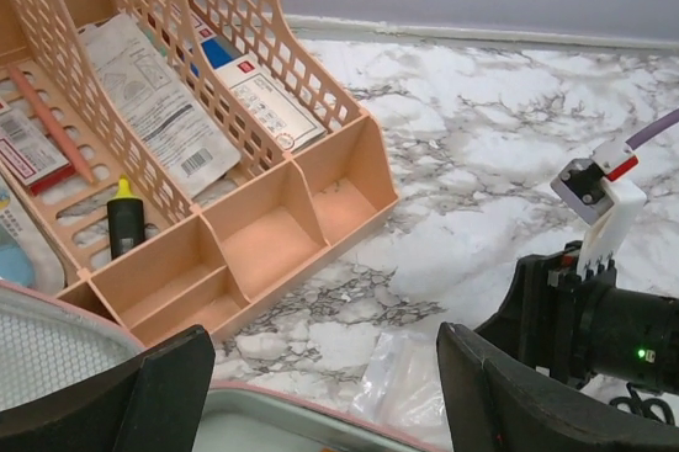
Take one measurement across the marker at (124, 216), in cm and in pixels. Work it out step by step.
Physical size ≈ 2.8 cm
Endpoints: (107, 218), (144, 215)
Size in the image = √((144 − 107)² + (218 − 215)²) = 37 px
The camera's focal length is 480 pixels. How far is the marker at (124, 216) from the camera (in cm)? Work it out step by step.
Distance from the camera = focal length × physical size ÷ size in the image = 480 × 2.8 ÷ 37 = 36.3 cm
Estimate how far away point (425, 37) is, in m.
0.58
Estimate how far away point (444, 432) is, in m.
0.39
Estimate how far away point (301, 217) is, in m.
0.40
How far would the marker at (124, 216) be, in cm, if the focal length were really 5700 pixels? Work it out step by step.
Distance from the camera = focal length × physical size ÷ size in the image = 5700 × 2.8 ÷ 37 = 431.4 cm
